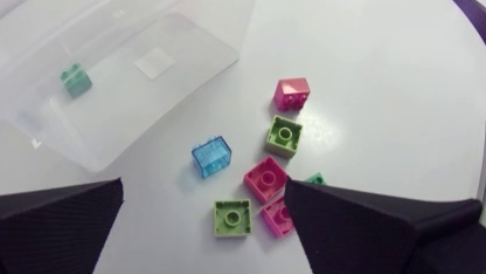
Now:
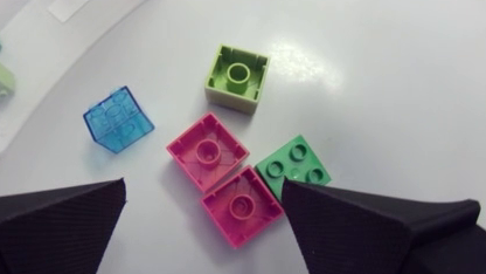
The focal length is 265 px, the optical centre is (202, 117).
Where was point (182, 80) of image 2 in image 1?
[246, 134]
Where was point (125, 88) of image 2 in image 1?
[220, 137]
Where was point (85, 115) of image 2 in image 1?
[193, 151]
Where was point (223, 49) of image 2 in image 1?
[276, 119]
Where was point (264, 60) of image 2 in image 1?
[300, 127]
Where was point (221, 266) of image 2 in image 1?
[270, 251]
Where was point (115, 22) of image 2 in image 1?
[195, 87]
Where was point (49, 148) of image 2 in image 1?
[147, 171]
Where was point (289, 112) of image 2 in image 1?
[311, 159]
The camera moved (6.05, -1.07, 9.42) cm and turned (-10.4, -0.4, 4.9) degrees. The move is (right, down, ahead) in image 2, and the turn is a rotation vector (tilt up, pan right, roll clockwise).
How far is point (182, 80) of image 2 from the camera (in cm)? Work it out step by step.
Same point in image 1: (246, 134)
Lens distortion: small
Corrected for the turn = (246, 134) rotated by (10.4, 0.4, -4.9) degrees = (247, 82)
Parallax in x = 247 - 182 = 65 px
Pixels from centre = 247 - 202 = 45 px
Depth = (focal length * move right - pixels from centre * move ahead) / parallax = (265 * 6.05 - 45 * 9.42) / 65 = (1603.25 - 423.9) / 65 = 1179.35 / 65 = 18.1 cm
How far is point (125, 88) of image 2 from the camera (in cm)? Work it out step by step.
Same point in image 1: (220, 137)
Lens distortion: small
Corrected for the turn = (220, 137) rotated by (10.4, 0.4, -4.9) degrees = (222, 87)
Parallax in x = 222 - 125 = 97 px
Pixels from centre = 222 - 202 = 20 px
Depth = (focal length * move right - pixels from centre * move ahead) / parallax = (265 * 6.05 - 20 * 9.42) / 97 = (1603.25 - 188.4) / 97 = 1414.85 / 97 = 14.6 cm
